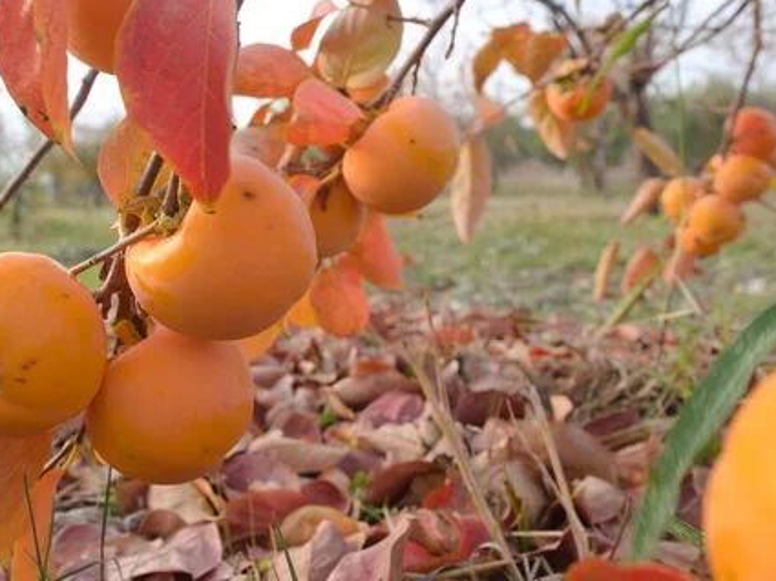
Measure the width of the persimmon stem at pixel 115,247 from the image.
0.4 cm
Tell me how long the persimmon stem at pixel 115,247 is, end to end.
[A] 5.9 cm
[B] 4.1 cm
B
How far is the orange leaf at pixel 185,61 from me, looking through this camera?
[A] 18.6 cm
[B] 4.0 cm
[C] 8.6 cm
[D] 40.2 cm
D
